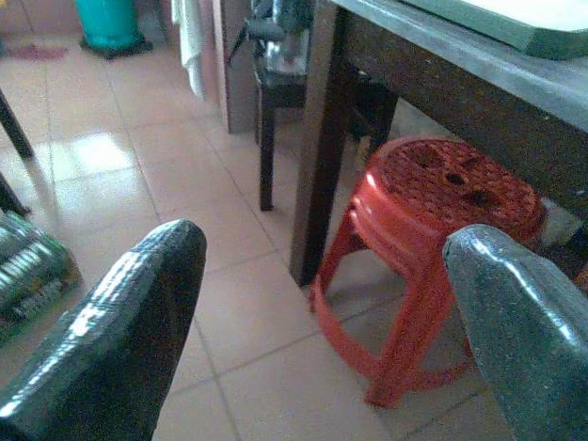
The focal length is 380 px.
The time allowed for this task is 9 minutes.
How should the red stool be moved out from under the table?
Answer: Grip it firmly by a leg or the rim of its seat and slide it out slowly, clear of the table leg.
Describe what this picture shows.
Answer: Two dark gripper fingers reach into a room with a tiled floor, where a red plastic stool sits partly under a dark wooden table.
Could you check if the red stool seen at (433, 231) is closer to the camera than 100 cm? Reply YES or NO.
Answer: YES.
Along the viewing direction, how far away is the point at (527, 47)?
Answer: 33.2 cm.
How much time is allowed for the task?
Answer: The task is allowed 9 minutes.
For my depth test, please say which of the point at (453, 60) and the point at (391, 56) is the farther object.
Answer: The point at (391, 56).
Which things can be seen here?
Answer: There is a red plastic stool, a dark wooden table with a green-edged object on it, a dark stool, a hanging cloth, a teal container, a green printed item and a tiled floor.
